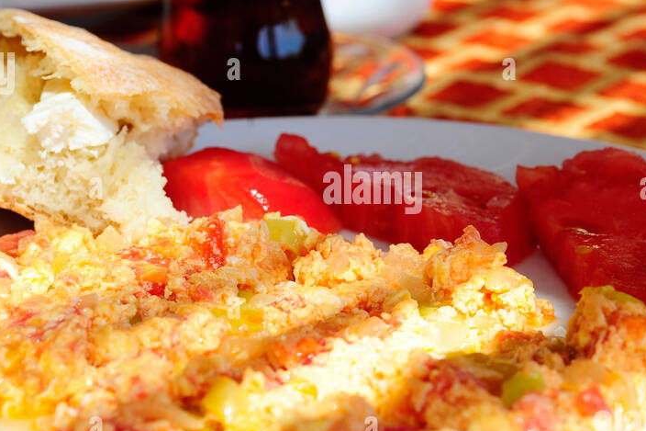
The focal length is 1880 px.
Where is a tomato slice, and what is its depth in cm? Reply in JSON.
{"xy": [412, 196], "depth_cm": 47.8}
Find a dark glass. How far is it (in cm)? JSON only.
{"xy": [248, 1], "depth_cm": 53.8}
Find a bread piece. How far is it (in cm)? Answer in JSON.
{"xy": [62, 125], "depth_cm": 47.9}
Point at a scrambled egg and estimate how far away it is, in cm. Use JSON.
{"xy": [288, 359], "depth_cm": 39.8}
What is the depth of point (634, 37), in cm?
64.3
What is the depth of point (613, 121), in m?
0.57
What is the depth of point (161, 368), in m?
0.40
